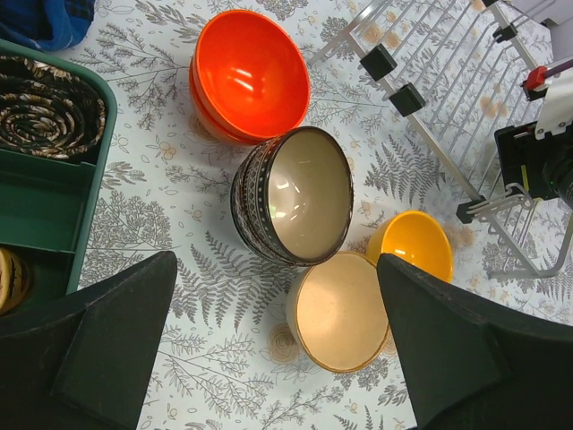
The patterned bowl at <300, 192> sits 34 cm from the camera.
Of the red-orange bowl at <251, 76> and the beige bowl at <340, 309>, the one sitting further away is the beige bowl.
The yellow-orange bowl at <416, 242> lies at roughly 42 cm from the camera.
The dish rack at <448, 98> and the patterned bowl at <300, 192> are 36 cm apart.
The vector from the green compartment tray at <45, 206> to the yellow-orange bowl at <416, 242> has a length of 38 cm.
Seen from the camera, the dish rack at <448, 98> lies at a depth of 54 cm.
Looking at the green compartment tray at <45, 206> and the spot at pixel <469, 383>, the camera sits closer to the spot at pixel <469, 383>.
As far as I can tell, the spot at pixel <490, 157> is 57 cm from the camera.
